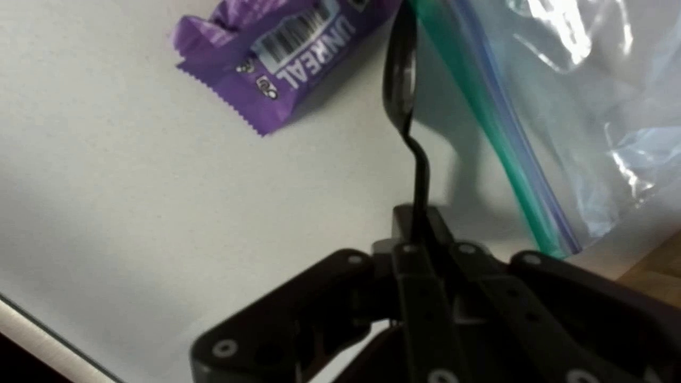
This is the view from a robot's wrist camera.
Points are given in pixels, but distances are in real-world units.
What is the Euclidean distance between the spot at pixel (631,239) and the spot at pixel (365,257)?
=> ~5.5in
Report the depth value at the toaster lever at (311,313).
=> not in view
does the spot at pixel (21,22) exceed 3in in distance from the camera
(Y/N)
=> Y
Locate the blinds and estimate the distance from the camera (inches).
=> no blinds in view
